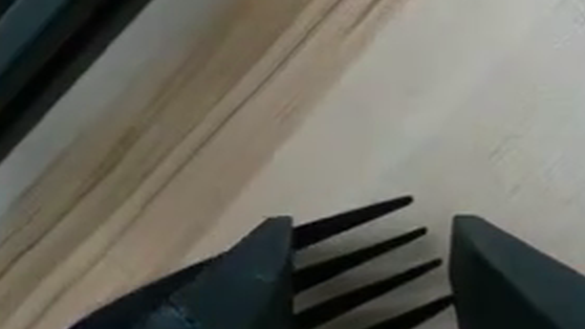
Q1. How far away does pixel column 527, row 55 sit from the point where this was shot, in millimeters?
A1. ~106 millimeters

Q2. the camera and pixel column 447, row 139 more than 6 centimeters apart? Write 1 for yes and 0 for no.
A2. 1

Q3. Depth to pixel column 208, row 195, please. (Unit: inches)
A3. ~4.5 inches

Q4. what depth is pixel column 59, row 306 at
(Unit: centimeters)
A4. ~11.8 centimeters

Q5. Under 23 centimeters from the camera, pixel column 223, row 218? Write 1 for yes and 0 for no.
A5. 1

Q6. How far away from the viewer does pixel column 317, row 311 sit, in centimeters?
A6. ~11.0 centimeters

